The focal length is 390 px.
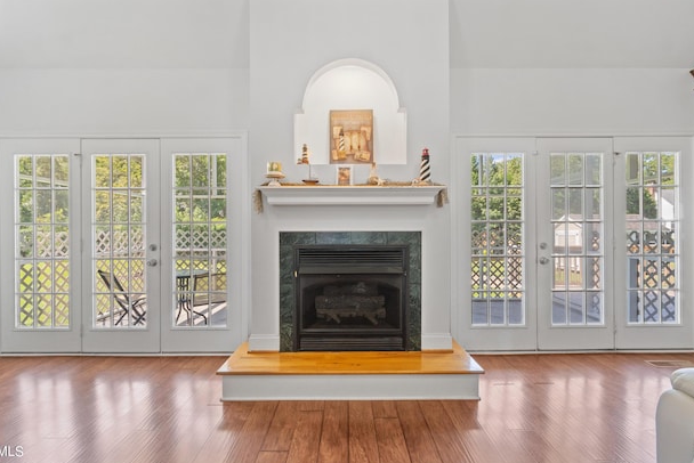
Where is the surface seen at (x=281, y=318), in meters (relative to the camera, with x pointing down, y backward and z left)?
(0.73, -3.30, 0.55)

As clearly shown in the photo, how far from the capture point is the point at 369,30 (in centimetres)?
329

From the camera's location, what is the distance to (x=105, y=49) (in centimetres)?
375

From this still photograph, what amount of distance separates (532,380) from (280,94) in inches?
126

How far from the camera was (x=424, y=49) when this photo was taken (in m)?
3.27

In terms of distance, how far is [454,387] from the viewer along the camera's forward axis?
2.89 m

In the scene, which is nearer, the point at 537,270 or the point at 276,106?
the point at 276,106

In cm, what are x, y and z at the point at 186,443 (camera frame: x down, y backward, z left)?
(125, -235, 95)

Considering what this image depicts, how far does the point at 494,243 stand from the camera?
4.03 m

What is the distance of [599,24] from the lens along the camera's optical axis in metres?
3.57

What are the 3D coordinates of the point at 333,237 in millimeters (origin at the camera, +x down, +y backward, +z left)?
(52, -3289, 108)

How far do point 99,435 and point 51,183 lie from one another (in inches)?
110

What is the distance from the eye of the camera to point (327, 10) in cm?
328

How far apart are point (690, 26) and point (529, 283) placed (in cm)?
280

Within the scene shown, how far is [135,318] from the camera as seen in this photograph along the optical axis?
159 inches

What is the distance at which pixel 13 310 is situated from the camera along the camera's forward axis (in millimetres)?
4049

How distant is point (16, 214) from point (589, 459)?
5.26 m

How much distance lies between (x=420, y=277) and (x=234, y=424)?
5.78 ft

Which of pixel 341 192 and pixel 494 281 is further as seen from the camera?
pixel 494 281

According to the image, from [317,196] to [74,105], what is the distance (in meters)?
2.81
